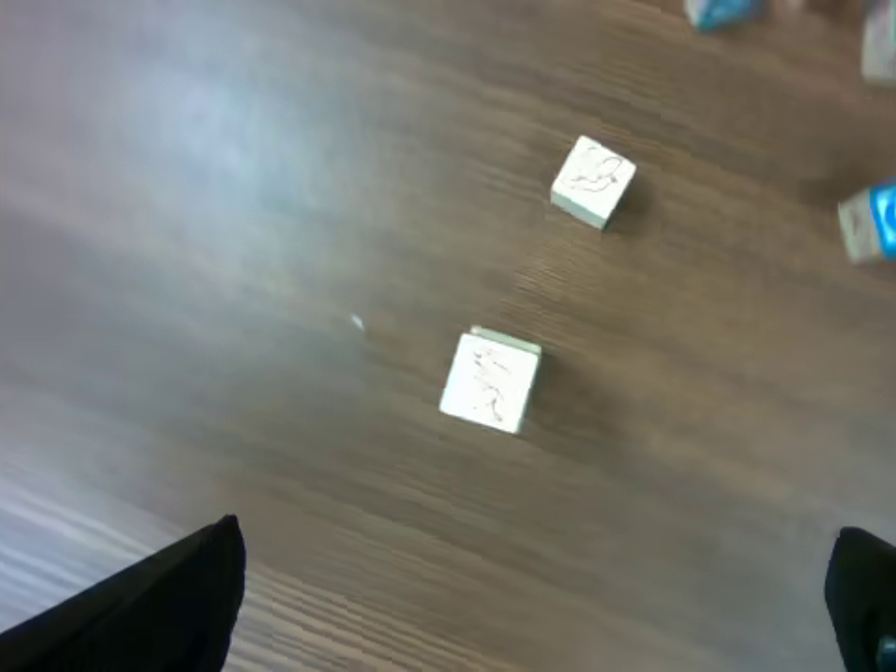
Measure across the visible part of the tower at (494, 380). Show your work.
Actual span: about 3.1 cm
Edges: (450, 366), (530, 392)
Span in pixels = sqrt((530 - 450)^2 + (392 - 366)^2) = 84 px
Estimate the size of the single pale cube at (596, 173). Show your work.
Actual span: about 3.4 cm
Edges: (573, 213), (610, 150)
Span in pixels = sqrt((610 - 573)^2 + (213 - 150)^2) = 73 px
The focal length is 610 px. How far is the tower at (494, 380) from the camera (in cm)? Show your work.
Distance from the camera = focal length * actual span / span in pixels = 610 * 3.1 / 84 = 22.5 cm
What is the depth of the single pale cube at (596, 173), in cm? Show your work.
Distance from the camera = focal length * actual span / span in pixels = 610 * 3.4 / 73 = 28.4 cm
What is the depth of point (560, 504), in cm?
31.5
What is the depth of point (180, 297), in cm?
31.8
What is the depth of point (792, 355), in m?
0.315
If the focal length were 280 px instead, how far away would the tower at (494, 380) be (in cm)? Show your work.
Distance from the camera = focal length * actual span / span in pixels = 280 * 3.1 / 84 = 10.3 cm
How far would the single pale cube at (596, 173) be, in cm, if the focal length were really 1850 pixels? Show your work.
Distance from the camera = focal length * actual span / span in pixels = 1850 * 3.4 / 73 = 86.2 cm
